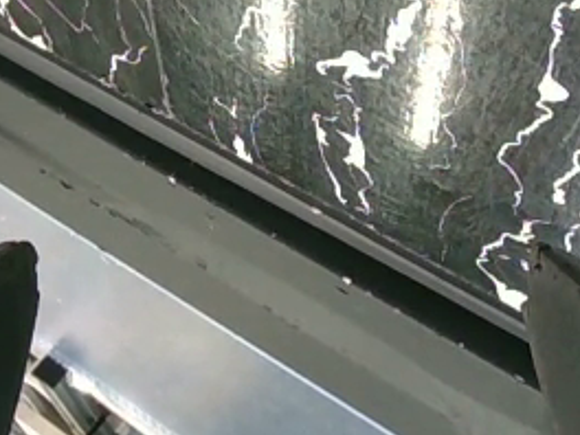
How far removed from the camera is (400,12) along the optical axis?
208mm

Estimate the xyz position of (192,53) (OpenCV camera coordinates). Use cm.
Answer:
(-3.2, -5.4, 27.9)

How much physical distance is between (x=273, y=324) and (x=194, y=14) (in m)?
0.19

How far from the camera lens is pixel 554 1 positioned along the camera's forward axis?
178 mm

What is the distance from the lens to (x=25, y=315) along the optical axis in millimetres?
145

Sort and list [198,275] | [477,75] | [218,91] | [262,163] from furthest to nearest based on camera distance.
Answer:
[198,275], [262,163], [218,91], [477,75]

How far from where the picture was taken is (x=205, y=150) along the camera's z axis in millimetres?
329

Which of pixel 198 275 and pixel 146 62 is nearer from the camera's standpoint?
pixel 146 62

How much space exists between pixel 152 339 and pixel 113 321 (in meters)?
0.04

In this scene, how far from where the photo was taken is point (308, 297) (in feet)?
1.21

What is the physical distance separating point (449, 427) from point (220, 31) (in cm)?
20.9

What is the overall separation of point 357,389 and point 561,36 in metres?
0.26

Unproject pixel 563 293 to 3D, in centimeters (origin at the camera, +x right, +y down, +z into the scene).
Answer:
(4.1, 1.1, 13.0)

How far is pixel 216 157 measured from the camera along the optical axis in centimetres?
32.6

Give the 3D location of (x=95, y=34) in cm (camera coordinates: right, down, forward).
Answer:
(-7.1, -6.7, 30.7)

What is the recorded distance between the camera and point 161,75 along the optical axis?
0.30m

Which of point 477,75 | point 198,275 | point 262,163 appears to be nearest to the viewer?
point 477,75

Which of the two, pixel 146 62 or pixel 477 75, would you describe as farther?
pixel 146 62

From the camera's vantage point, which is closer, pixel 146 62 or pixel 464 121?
pixel 464 121

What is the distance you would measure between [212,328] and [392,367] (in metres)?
0.14

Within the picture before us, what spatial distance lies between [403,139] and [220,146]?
9.2cm

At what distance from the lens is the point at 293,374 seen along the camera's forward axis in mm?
452

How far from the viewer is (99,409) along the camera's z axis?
95.3 cm
